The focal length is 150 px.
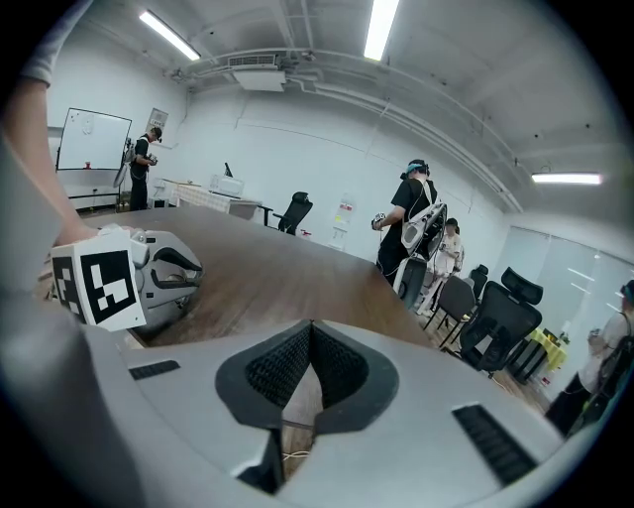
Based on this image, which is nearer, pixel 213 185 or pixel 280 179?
pixel 213 185

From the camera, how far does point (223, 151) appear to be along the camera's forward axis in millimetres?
2442

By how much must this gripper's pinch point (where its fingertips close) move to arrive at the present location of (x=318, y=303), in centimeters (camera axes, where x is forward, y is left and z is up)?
(24.4, -2.0, -8.0)

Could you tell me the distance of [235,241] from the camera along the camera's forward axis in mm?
531

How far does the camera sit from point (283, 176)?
2457 mm

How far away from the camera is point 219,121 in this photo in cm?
229.4

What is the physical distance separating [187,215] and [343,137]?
103.87 inches

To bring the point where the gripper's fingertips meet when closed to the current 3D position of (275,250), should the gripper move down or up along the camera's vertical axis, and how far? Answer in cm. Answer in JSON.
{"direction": "up", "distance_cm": 4.4}

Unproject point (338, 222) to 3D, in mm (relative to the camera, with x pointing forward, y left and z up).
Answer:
(2376, -407, 412)

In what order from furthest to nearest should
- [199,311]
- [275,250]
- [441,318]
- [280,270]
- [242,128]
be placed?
[242,128]
[441,318]
[275,250]
[280,270]
[199,311]

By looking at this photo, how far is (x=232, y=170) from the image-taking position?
98.94 inches

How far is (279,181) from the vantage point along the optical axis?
2482 millimetres

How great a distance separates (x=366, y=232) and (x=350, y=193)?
713 mm

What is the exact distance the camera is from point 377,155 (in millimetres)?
2230

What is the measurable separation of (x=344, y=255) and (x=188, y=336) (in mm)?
751

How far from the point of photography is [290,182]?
97.12 inches

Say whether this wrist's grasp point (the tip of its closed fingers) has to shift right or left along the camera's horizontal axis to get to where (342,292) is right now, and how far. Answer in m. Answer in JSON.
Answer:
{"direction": "right", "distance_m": 0.094}

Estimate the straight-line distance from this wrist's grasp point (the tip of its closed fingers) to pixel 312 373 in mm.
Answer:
147

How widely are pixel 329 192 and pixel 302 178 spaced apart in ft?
1.731

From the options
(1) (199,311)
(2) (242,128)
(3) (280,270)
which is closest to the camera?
(1) (199,311)

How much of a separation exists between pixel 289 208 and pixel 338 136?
1.545 meters

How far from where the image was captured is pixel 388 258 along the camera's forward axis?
45.64 inches

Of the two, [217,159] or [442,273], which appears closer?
[442,273]

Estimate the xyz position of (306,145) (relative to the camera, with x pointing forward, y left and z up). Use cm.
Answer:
(231.0, 11.0, 178.5)

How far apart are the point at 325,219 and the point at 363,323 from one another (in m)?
2.313

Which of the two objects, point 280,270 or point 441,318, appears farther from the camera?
point 441,318

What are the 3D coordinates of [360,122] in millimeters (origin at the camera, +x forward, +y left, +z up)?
(2126, -831, 2215)
